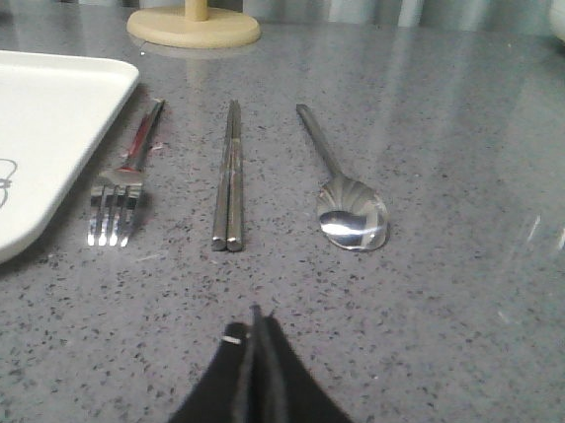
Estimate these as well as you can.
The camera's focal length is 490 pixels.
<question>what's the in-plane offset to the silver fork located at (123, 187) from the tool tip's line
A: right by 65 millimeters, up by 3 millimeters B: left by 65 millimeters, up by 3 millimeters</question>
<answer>B</answer>
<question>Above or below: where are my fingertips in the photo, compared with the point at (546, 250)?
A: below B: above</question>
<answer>A</answer>
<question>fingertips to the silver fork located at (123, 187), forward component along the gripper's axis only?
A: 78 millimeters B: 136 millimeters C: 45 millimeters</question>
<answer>B</answer>
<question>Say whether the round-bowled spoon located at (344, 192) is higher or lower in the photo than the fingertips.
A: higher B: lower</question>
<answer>A</answer>
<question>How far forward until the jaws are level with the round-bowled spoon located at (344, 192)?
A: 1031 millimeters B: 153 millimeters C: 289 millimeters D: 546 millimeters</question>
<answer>B</answer>
